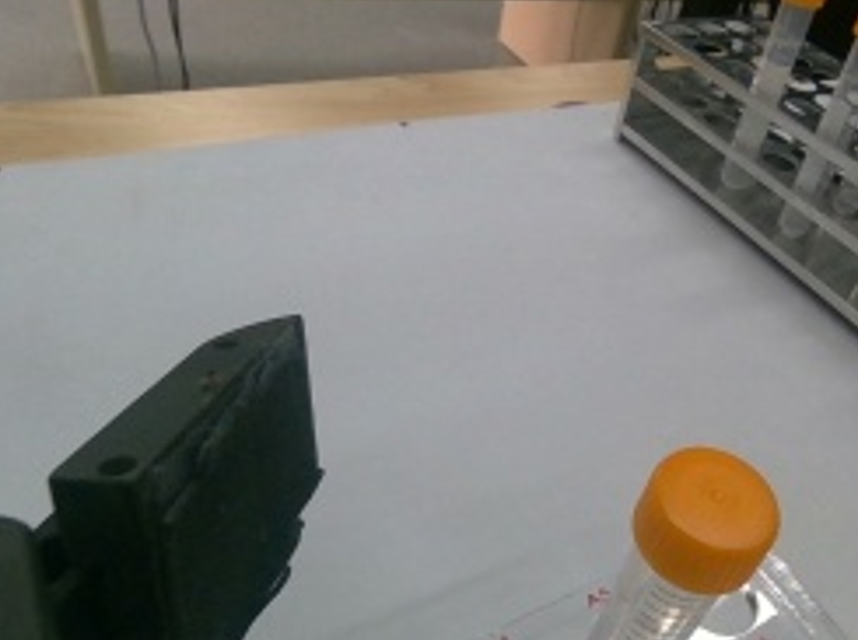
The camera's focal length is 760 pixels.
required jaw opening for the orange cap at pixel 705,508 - 20 millimeters
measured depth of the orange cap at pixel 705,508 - 115 millimeters
